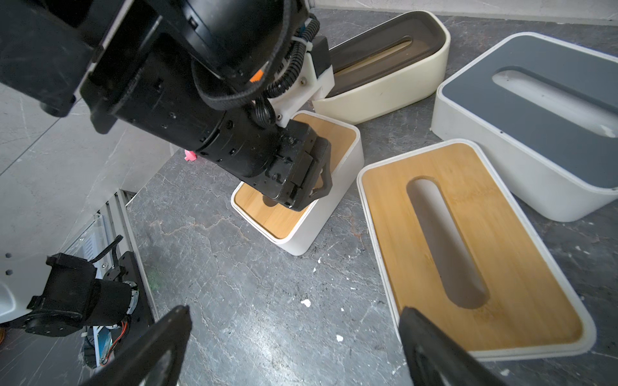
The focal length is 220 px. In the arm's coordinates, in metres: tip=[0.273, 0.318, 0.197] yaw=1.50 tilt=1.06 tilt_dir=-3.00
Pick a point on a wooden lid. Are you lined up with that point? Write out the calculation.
Wooden lid: pixel (526, 315)
Where the gripper would land if lowered straight down: (358, 329)
Offset right in the image ≈ 0.130 m
Offset up in the image ≈ 0.006 m
Image right, in the arm's axes = (cos(yaw), sin(yaw)) = (cos(1.50), sin(1.50)) = (0.071, 0.997)
Image up, in the arm's axes = (-sin(yaw), cos(yaw)) = (-0.997, 0.071)
Move = offset right * image right + offset up * image up = 0.130 * (0.071, 0.997) + 0.006 * (-0.997, 0.071) = (0.003, 0.130) m
New position = tip + move = (0.273, 0.318) + (0.003, 0.130) = (0.276, 0.448) m
Distance to move = sqrt(0.003^2 + 0.130^2) = 0.130 m
Lined up (within 0.02 m)? 0.130 >= 0.02, so no
